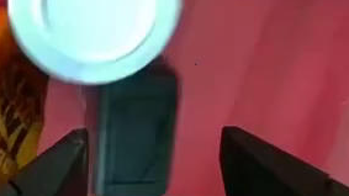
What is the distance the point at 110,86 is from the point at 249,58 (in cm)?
12.9

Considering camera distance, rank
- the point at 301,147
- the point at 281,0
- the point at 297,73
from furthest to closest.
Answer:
1. the point at 301,147
2. the point at 297,73
3. the point at 281,0

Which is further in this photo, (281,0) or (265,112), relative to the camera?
(265,112)

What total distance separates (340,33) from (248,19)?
0.206ft

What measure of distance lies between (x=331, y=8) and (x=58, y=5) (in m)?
0.194

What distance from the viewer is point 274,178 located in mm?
80

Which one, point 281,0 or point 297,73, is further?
point 297,73

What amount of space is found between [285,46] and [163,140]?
5.07 inches

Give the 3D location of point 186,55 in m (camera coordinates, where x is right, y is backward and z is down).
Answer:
(0.006, -0.234, -0.024)

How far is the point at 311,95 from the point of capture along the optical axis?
271mm

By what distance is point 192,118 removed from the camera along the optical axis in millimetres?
254

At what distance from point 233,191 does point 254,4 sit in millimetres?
155

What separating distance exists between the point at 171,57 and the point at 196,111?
0.134 ft

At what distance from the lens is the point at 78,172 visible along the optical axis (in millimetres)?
86

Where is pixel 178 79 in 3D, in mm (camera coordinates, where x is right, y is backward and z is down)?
(1, -143, -7)

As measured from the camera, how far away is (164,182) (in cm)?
16.1

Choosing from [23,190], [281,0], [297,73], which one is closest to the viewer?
[23,190]

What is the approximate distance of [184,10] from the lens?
221 millimetres

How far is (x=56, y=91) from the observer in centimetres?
22.1

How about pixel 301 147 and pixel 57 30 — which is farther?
pixel 301 147

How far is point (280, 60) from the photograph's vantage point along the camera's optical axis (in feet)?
0.831

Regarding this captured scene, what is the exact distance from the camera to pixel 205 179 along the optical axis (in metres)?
0.278

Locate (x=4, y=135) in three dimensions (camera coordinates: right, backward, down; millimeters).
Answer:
(-55, -125, 12)
